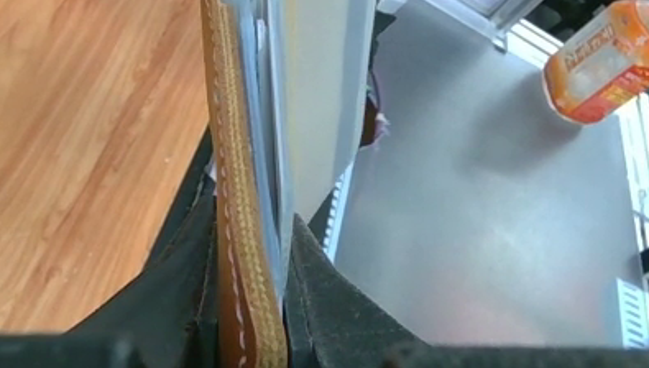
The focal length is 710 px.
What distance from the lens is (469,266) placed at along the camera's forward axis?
717mm

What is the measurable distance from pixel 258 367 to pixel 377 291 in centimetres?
56.4

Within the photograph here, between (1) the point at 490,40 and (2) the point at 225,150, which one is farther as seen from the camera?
(1) the point at 490,40

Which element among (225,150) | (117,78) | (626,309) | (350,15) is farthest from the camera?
(626,309)

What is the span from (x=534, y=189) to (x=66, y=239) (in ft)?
1.759

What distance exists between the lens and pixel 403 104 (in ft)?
2.588

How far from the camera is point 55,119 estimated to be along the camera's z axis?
0.554m

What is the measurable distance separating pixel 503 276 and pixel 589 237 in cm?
16.3

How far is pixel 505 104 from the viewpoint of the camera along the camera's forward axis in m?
0.890

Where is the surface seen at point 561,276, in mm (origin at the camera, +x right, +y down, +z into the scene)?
(245, 95, 780)

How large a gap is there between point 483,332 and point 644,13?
43.3 cm

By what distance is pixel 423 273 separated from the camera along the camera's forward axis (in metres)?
0.682

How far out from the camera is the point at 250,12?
10.2 centimetres

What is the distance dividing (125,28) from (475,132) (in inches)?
16.29

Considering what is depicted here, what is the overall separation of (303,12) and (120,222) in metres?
0.422

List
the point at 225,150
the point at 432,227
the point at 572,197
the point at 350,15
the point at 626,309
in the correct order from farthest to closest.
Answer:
the point at 572,197 → the point at 626,309 → the point at 432,227 → the point at 350,15 → the point at 225,150

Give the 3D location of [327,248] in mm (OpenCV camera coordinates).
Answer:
(1, 55, 635)

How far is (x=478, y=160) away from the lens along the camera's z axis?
809 mm

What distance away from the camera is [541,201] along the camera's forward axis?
82.8 cm

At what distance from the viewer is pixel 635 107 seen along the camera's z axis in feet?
3.458

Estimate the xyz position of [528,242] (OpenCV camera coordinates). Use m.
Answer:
(0.212, 0.059, 0.782)

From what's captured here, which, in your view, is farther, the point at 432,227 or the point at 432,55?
the point at 432,55

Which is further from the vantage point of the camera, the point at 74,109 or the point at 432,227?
the point at 432,227
